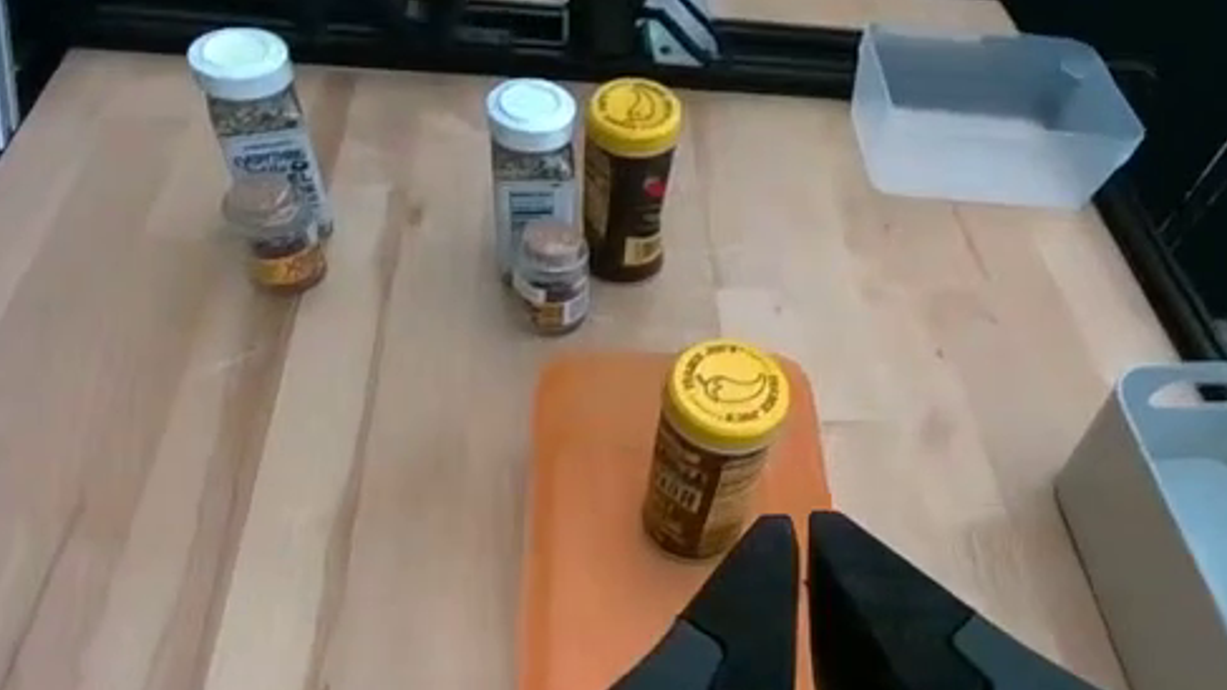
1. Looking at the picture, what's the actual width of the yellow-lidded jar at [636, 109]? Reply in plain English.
1.7 in
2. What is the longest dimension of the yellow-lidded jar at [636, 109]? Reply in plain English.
4.4 in.
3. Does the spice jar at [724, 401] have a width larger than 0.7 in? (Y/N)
Y.
